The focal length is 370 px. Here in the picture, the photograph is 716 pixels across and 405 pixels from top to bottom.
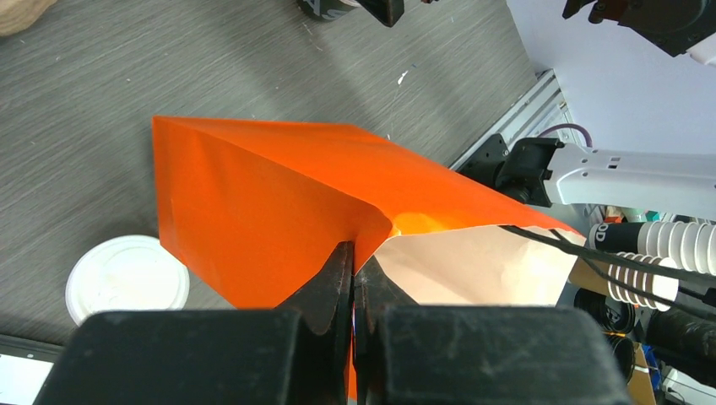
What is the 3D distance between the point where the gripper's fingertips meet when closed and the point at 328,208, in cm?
1.9

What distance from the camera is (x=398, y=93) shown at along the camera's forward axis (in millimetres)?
513

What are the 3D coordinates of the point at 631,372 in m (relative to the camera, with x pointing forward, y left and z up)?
(0.679, -0.517, -0.316)

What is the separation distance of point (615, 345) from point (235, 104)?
70.5 centimetres

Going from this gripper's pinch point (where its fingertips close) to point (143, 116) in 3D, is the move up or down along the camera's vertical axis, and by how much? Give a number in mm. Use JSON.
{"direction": "up", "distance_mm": 105}

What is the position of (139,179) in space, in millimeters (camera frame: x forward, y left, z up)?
(354, 213, 25)

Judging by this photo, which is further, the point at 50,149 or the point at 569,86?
the point at 569,86

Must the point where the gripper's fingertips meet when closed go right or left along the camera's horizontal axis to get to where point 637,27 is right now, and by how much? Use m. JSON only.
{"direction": "right", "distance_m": 0.181}

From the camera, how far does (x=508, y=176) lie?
47.6 cm

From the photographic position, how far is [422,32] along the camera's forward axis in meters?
0.533

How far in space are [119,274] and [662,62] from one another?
78.6 centimetres

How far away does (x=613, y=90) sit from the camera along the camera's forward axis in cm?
64.3

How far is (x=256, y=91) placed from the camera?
411 millimetres

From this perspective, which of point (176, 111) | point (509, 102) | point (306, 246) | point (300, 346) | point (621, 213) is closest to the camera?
point (300, 346)

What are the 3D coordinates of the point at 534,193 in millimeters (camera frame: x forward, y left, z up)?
(457, -223, 14)

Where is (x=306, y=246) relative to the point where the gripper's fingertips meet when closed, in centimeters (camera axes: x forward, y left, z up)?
(1.7, 2.1, -0.1)

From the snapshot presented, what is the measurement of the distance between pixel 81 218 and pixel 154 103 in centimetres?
12.7

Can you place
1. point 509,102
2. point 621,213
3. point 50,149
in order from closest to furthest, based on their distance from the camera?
point 50,149, point 509,102, point 621,213

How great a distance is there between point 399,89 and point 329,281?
459 mm

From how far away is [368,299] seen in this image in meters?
0.085

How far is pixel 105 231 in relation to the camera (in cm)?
34.2

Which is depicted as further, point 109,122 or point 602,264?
point 602,264

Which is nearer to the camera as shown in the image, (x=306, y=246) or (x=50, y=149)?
(x=306, y=246)

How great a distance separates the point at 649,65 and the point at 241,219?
696 mm

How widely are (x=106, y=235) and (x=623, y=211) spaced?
932 millimetres

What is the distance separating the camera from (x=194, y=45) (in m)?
0.377

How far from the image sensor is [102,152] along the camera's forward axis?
1.111 feet
